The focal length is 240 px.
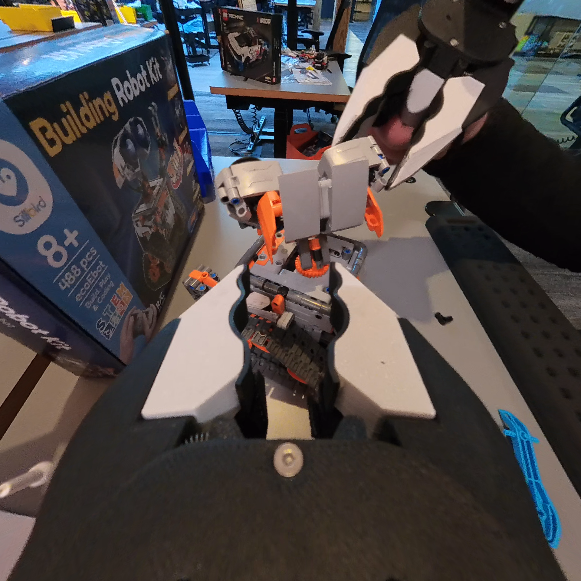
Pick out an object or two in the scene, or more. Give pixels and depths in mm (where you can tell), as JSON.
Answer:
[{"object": "smooth pale worktop", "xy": [405, 283], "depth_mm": 351}, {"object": "grey-and-orange brick-built robot model", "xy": [301, 239]}, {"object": "glossy blue cardboard kit box", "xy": [94, 176], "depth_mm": 182}]

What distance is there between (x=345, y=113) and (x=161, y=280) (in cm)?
25.9

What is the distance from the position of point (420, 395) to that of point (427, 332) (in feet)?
0.895

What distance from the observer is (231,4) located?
418.2 cm

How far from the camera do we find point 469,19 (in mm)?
179

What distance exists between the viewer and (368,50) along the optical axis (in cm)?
183.1

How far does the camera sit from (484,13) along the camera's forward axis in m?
0.180

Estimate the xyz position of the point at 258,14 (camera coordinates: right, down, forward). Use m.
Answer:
(-0.156, -1.343, 1.188)

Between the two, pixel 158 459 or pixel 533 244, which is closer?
pixel 158 459

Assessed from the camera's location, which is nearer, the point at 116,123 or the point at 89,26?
the point at 116,123

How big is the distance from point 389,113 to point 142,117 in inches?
9.15

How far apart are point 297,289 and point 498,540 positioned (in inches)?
6.26

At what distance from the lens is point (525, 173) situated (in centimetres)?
25.5

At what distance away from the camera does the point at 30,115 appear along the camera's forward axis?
134 mm

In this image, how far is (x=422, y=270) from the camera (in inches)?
14.46

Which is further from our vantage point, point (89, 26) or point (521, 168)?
point (89, 26)

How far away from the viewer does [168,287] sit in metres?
0.321

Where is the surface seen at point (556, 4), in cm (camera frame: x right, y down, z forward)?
(321.8, -345.6, 294.4)
